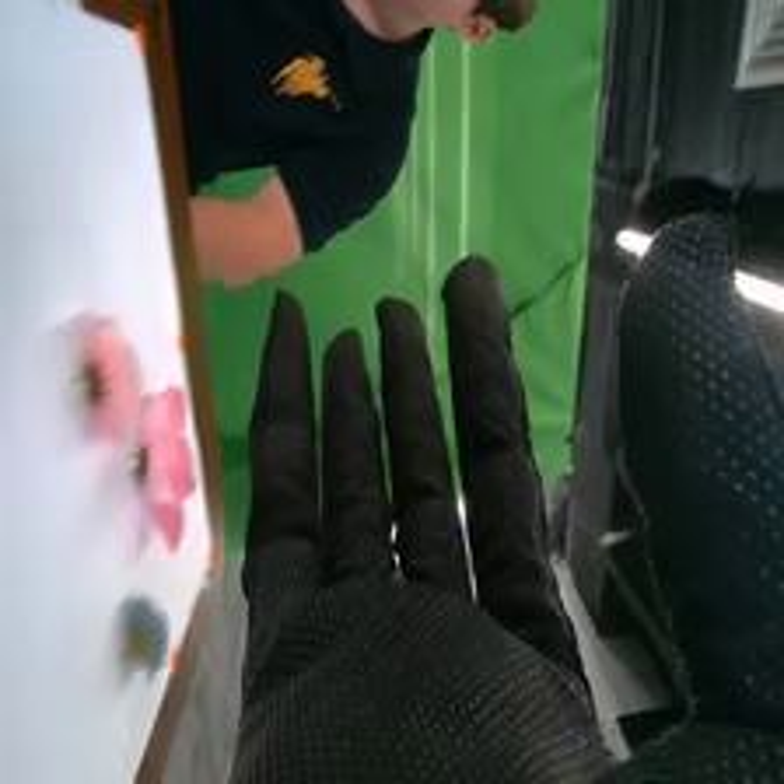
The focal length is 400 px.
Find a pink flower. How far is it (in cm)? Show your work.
Pixel: (110, 372)
Endpoints: (82, 381), (138, 381)
Size in pixels = 138 - 82 = 56 px
Actual size ≈ 3.3 cm
Depth = focal length · actual size / size in pixels = 400 · 3.3 / 56 = 23.6 cm
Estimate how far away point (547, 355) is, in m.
1.519
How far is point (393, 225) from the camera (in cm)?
138.5
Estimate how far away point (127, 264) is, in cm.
30.1
